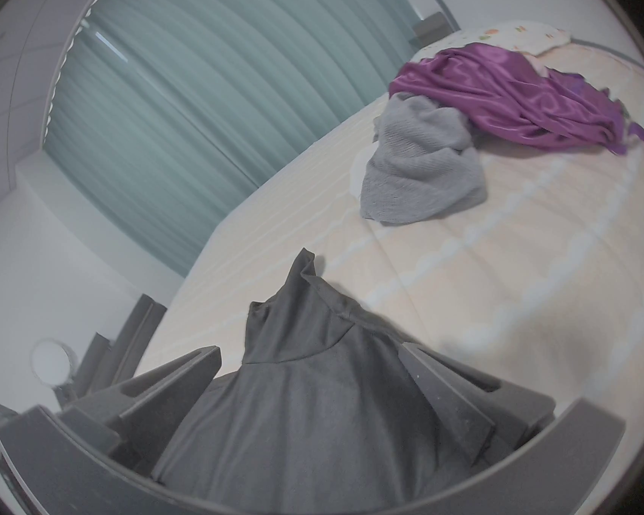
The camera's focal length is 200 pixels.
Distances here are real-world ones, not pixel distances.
If I drew a straight line from the point at column 225, row 215 to the point at column 323, row 310, how long would it be? A rough figure will do. Tell me briefly.
=> Estimated: 6 feet.
If I drew a straight line from the point at column 236, row 198 to the point at column 138, row 299, how long would it be? A rough figure will do. Tell me briefly.
=> Estimated: 5 feet.
If I drew a straight line from the point at column 208, row 159 to the point at column 339, row 193, how long would it be? A rough figure will do. Tell me briefly.
=> Estimated: 5 feet.
Which one is more in the foreground, the point at column 339, row 193 or the point at column 225, row 215? Tell me briefly.
=> The point at column 339, row 193 is closer.
the point at column 482, row 205 further from lens than the point at column 138, row 299
=> no
